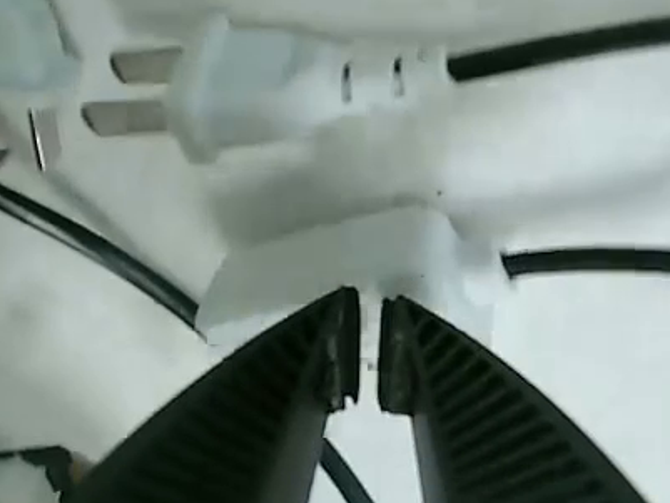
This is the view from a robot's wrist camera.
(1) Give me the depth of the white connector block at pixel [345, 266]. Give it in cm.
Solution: 13.5 cm.
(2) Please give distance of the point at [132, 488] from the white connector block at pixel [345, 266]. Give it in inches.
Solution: 2.3 in.
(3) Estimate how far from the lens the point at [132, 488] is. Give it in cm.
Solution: 8.9 cm.
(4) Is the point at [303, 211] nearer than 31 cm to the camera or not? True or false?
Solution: True.
